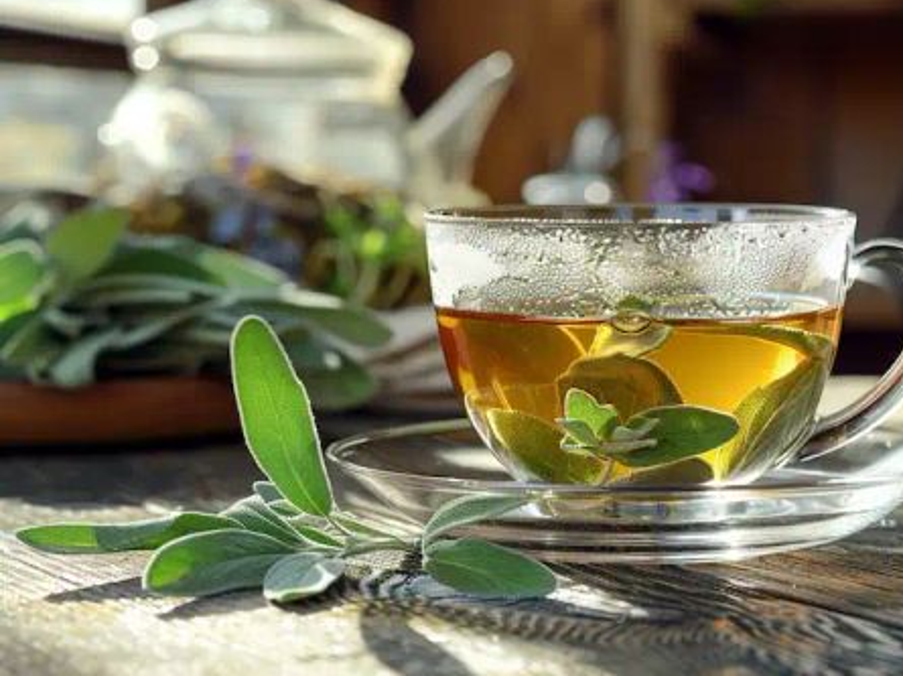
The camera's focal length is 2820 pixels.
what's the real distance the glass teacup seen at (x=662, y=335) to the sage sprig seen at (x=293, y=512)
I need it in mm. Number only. 93
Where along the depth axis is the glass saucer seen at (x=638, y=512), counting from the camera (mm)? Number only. 629
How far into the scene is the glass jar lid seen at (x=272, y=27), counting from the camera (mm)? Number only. 1316
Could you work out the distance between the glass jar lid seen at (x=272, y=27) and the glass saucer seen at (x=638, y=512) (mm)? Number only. 726
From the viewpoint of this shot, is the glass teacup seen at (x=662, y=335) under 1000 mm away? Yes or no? yes
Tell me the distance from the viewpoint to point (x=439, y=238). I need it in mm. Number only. 668
